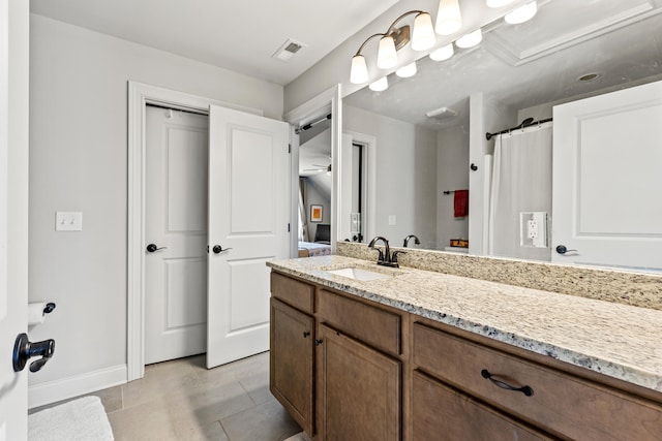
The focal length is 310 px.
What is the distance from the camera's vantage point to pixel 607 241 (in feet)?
3.48

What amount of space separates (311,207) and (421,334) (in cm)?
186

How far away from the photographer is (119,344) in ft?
7.10

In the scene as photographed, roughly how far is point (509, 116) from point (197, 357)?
108 inches

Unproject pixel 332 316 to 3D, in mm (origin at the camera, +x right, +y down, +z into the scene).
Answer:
(7, 410, 1310)

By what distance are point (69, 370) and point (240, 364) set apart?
108 centimetres

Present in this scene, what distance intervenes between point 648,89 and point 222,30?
2229mm

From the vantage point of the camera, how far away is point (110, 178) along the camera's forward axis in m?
2.13

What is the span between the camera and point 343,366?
1.24 metres

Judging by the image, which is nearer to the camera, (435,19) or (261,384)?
(435,19)

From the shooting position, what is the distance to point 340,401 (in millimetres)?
1250

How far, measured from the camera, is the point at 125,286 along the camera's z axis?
86.0 inches

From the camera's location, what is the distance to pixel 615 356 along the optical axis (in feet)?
1.95

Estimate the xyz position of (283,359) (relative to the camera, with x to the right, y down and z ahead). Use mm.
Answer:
(-253, 751, 1651)

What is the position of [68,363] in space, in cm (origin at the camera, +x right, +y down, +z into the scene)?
(-171, 93, 200)

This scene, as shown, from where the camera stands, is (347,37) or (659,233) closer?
(659,233)

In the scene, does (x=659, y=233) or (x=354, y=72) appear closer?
(x=659, y=233)

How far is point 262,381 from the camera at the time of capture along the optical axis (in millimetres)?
2145

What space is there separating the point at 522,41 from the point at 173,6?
191 centimetres

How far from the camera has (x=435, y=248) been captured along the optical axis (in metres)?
1.62

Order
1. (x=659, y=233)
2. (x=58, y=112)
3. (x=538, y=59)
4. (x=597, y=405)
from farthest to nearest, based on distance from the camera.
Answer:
(x=58, y=112), (x=538, y=59), (x=659, y=233), (x=597, y=405)

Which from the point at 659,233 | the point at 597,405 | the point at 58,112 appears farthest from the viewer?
the point at 58,112

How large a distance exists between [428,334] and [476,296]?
0.26 m
